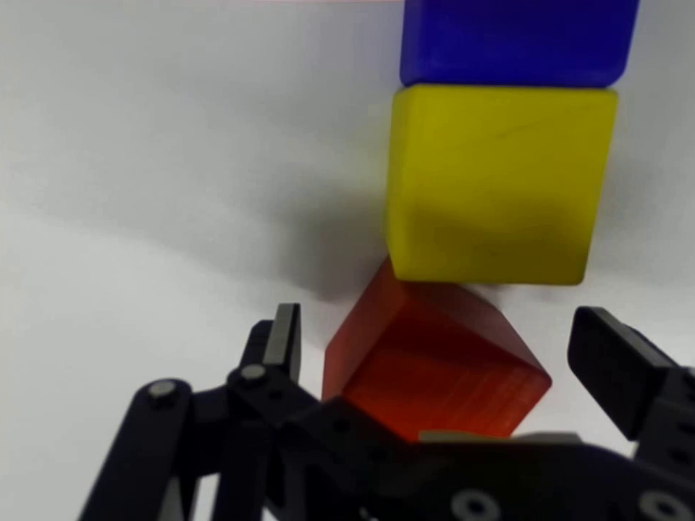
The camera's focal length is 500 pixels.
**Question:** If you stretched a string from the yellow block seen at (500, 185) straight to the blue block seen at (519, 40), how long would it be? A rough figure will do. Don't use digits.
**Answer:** Three centimetres

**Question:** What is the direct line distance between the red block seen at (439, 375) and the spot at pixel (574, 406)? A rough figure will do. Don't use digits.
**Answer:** Nine centimetres

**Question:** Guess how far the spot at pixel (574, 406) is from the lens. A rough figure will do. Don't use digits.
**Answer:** Twenty centimetres

